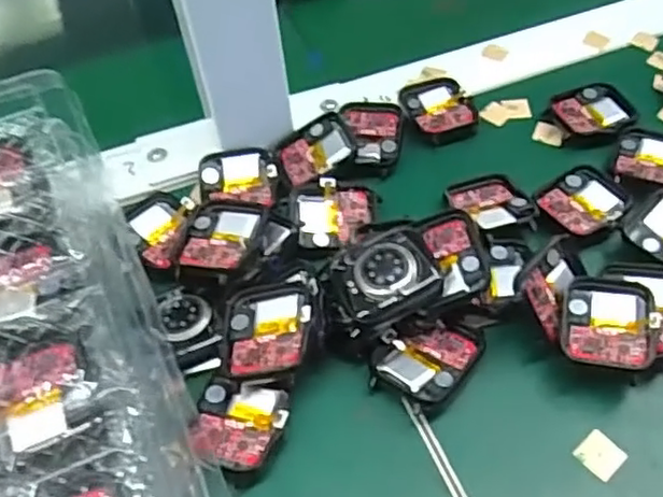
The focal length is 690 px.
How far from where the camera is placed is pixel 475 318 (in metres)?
0.304

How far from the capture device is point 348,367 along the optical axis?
0.962 feet

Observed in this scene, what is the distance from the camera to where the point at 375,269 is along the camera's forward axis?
281mm

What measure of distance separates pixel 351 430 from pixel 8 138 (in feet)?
0.644

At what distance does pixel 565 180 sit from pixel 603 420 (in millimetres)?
125

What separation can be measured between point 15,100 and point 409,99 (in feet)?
0.650

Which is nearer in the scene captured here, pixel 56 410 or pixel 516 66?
pixel 56 410

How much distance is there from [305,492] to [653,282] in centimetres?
17.0

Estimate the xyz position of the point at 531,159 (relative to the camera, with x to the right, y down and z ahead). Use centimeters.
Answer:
(10.7, -4.8, 36.1)

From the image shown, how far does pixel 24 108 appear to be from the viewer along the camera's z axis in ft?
1.057

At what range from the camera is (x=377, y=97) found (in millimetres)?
403

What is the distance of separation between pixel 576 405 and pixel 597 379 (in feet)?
0.055

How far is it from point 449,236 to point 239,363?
0.103 metres

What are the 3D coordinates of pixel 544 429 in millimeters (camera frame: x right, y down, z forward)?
(85, 73, 271)

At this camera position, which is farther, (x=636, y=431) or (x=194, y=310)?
(x=194, y=310)

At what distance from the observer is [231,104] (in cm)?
34.7

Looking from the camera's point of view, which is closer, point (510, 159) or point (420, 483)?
point (420, 483)

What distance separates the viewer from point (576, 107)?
376mm

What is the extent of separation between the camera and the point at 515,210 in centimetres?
32.7

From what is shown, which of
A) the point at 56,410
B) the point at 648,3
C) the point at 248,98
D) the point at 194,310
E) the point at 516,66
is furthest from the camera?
the point at 648,3

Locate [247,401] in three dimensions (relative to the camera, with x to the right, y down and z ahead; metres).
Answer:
(-0.034, 0.062, 0.283)

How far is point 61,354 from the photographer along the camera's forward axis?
25.3 centimetres

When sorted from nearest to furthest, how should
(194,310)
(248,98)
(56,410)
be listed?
(56,410), (194,310), (248,98)
